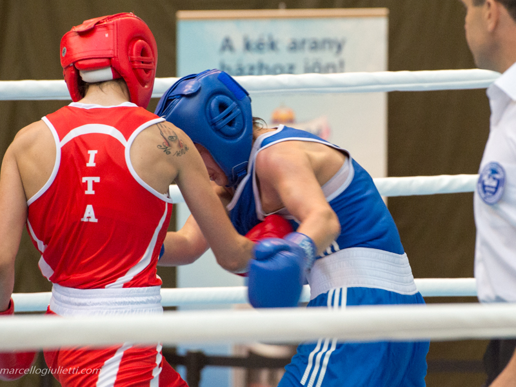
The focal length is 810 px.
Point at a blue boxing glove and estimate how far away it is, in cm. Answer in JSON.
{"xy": [279, 270], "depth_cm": 171.8}
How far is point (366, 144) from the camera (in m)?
3.725
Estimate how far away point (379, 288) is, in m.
1.987
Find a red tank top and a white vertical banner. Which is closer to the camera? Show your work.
Red tank top: at (98, 202), depth ≈ 181.4 cm
White vertical banner: at (300, 57), depth ≈ 371.8 cm
Comparison: 181.4 < 371.8
Closer to the camera: red tank top
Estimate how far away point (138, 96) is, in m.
1.971
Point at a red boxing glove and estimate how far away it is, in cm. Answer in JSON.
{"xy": [2, 359], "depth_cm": 192.2}
